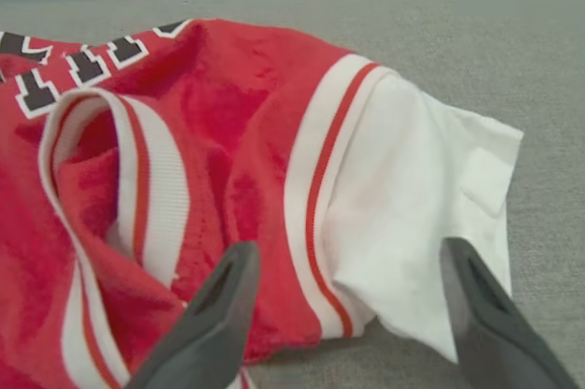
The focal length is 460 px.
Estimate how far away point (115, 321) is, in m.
0.125
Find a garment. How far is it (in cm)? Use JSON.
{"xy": [18, 181], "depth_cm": 15.6}
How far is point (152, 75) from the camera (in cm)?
17.1
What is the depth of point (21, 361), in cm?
12.1
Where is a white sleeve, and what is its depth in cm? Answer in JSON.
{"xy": [430, 158], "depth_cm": 15.1}
